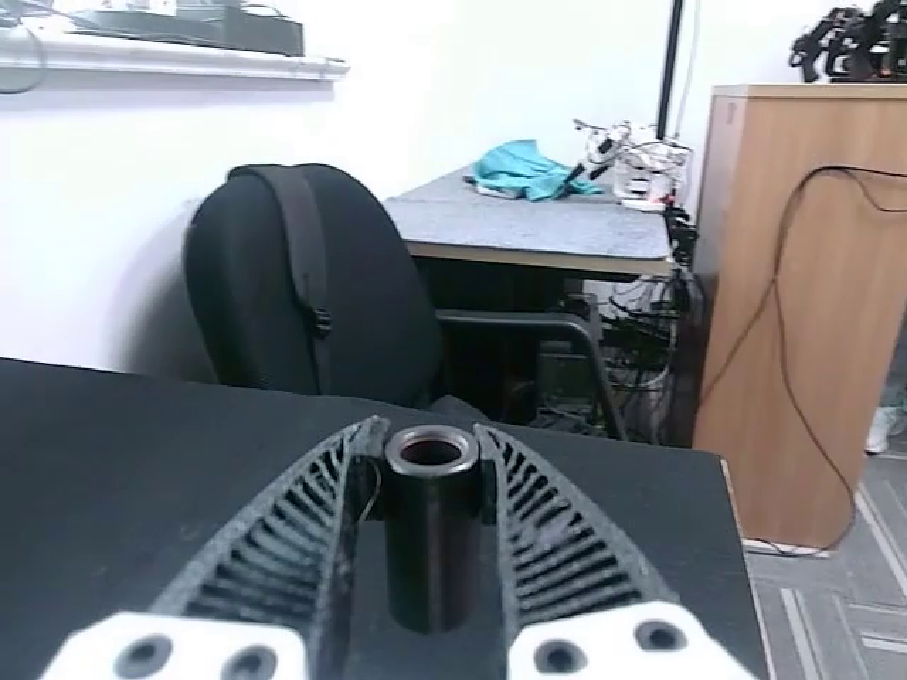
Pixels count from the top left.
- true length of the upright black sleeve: 0.04 meters
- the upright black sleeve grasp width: 0.02 meters
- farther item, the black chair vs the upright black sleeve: the black chair
